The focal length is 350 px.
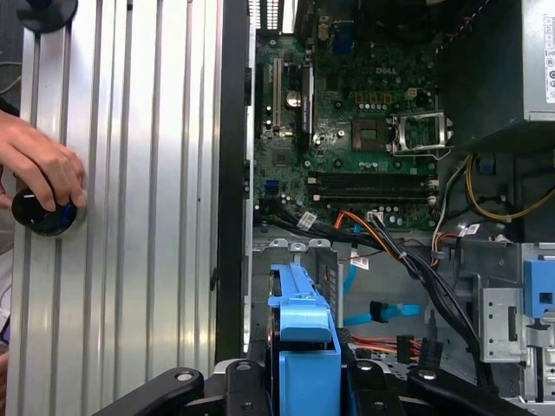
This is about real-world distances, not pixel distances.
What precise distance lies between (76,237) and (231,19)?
1.088 ft

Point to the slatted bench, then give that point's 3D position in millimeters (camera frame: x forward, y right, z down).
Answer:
[131, 217], at (441, -185, 7)

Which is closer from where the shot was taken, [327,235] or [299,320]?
[299,320]

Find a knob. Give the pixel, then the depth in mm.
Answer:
(39, 213), 385 mm

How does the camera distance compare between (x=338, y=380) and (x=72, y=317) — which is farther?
(x=72, y=317)

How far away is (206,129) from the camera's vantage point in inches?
17.68

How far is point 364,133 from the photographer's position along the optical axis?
431 millimetres

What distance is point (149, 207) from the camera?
17.44 inches

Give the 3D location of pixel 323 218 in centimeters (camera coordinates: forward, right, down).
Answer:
(42.2, 5.8, 0.8)

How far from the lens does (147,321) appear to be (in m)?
0.435

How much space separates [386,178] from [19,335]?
499 millimetres

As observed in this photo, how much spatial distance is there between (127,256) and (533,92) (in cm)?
46.5

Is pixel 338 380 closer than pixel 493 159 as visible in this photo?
Yes

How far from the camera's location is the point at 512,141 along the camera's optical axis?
36.0 centimetres

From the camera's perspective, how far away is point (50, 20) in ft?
1.463

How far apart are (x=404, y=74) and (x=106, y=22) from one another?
15.70 inches

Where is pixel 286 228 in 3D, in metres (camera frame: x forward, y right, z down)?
(0.367, 0.012, 0.017)

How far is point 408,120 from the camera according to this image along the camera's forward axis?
0.432 m

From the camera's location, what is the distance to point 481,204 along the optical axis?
44.0 centimetres
